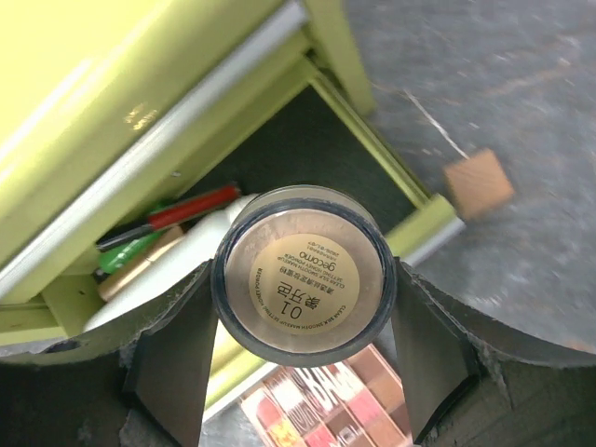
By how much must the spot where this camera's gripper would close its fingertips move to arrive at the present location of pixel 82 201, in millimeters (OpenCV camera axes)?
(-102, -27, 38)

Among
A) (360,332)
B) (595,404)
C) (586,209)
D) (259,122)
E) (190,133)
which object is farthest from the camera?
(259,122)

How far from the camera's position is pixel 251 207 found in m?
0.138

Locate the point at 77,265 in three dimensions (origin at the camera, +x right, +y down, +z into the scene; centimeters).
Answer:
(-15.7, 3.0, 29.0)

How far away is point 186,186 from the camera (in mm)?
306

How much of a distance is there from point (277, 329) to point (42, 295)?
0.680ft

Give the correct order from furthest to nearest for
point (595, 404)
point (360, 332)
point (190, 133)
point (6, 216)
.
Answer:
point (190, 133), point (6, 216), point (360, 332), point (595, 404)

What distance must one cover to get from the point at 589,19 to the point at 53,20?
30.5 cm

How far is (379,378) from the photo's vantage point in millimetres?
260

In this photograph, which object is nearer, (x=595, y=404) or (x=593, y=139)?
(x=595, y=404)

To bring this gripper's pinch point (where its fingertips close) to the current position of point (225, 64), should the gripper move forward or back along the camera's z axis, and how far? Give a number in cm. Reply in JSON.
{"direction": "forward", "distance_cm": 2.3}

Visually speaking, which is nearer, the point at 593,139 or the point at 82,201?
the point at 82,201

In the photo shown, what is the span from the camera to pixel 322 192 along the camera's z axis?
13.6 cm

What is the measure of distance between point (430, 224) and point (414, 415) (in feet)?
0.372

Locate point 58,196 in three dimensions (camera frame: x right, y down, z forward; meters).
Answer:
(-0.103, -0.012, 0.175)

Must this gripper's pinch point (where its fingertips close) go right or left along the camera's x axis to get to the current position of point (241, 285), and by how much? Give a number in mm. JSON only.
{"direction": "left", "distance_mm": 21}

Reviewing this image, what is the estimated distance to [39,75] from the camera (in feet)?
0.487

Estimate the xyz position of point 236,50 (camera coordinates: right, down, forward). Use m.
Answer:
(-0.026, -0.073, 0.171)

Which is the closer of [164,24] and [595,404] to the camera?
[595,404]

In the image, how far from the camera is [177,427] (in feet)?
0.316

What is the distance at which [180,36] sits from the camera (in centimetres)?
14.6

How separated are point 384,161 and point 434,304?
18.6cm

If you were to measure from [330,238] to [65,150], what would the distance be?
0.355 feet

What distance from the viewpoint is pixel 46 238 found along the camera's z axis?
0.193 metres

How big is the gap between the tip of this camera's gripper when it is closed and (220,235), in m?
0.117

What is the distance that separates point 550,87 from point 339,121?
140mm

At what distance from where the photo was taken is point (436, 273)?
264 mm
